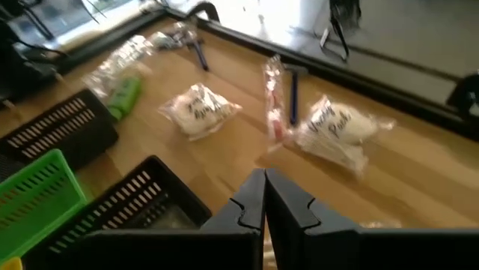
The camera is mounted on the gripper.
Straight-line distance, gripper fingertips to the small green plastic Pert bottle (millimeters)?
381 mm.
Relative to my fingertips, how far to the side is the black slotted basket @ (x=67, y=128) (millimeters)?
Left 307 mm.
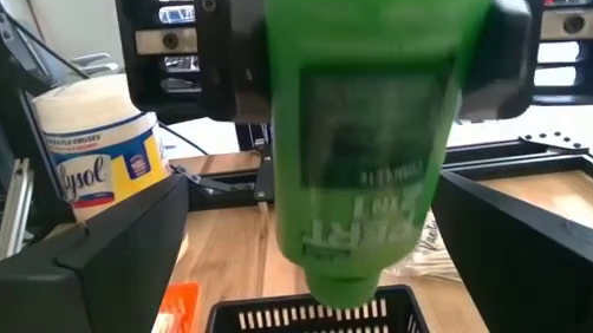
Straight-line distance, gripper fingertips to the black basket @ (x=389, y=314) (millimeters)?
235 mm.
